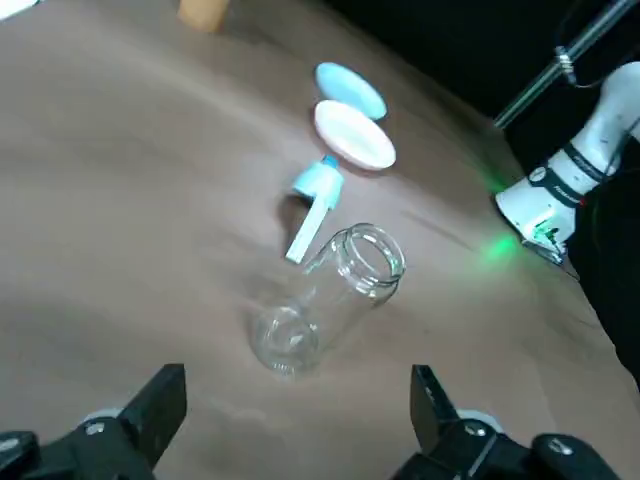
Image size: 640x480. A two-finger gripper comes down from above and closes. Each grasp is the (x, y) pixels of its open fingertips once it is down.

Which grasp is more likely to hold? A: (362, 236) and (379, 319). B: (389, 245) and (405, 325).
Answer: A

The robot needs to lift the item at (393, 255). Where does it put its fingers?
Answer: [[314, 250], [399, 288]]

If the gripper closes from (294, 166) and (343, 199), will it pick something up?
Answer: Yes

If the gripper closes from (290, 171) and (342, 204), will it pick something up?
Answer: Yes

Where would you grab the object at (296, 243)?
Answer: [[294, 193], [341, 206]]

